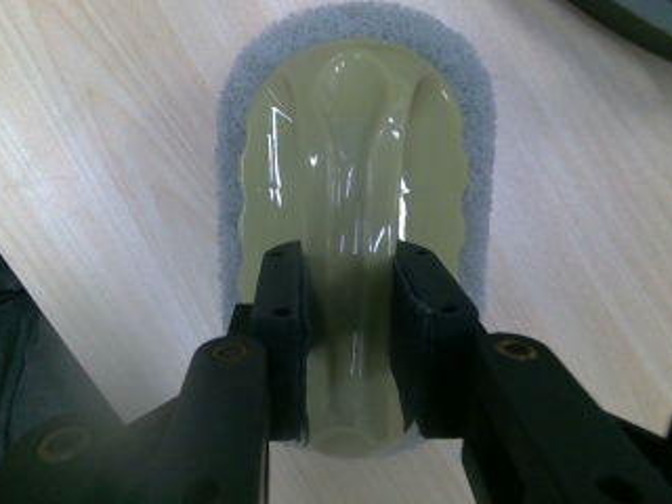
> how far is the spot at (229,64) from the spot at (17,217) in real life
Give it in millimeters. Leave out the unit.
103
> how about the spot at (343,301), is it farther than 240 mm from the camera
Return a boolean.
False
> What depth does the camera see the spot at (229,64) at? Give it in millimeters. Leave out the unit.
158
